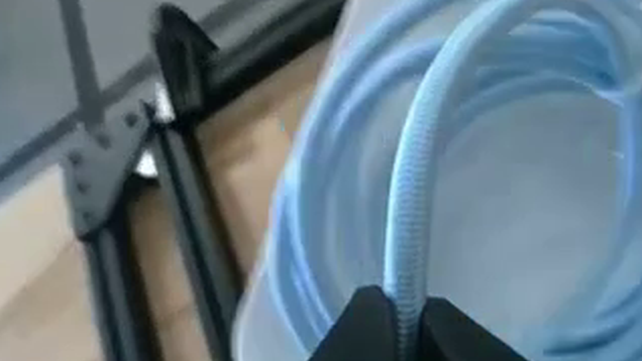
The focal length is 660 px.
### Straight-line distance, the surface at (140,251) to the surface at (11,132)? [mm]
roughly 1852 millimeters

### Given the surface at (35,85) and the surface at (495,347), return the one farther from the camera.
the surface at (35,85)

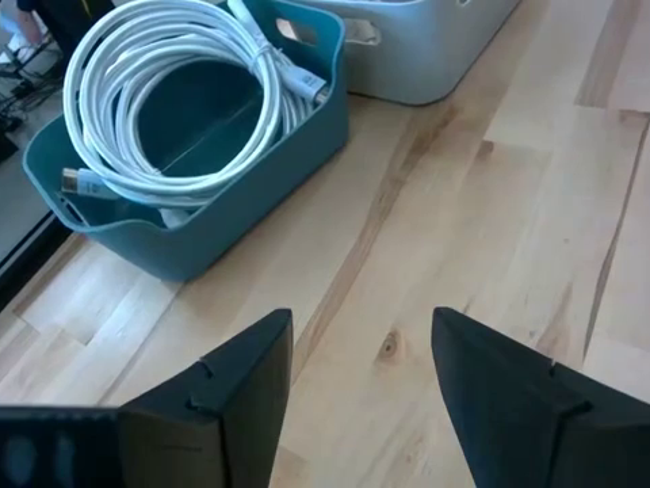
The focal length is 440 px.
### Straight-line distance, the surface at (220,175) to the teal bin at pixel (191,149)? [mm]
roughly 108 millimeters

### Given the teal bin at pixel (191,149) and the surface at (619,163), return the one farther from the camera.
the teal bin at pixel (191,149)

